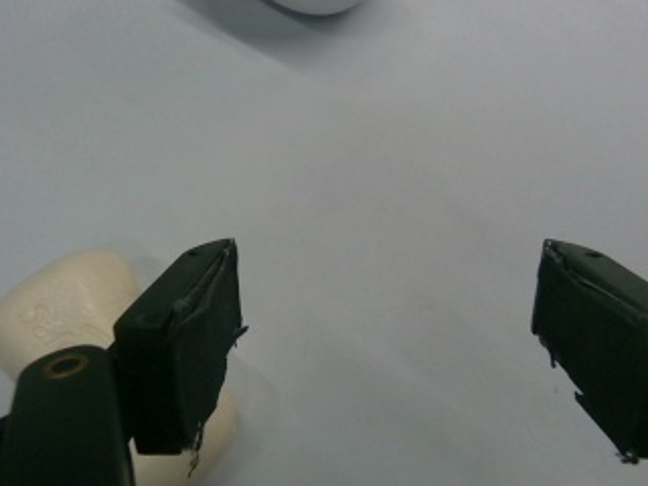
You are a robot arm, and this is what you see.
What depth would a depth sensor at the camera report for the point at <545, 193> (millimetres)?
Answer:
205 mm.
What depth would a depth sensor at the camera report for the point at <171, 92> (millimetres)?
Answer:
231 mm.
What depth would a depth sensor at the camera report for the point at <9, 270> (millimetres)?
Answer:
189 mm.
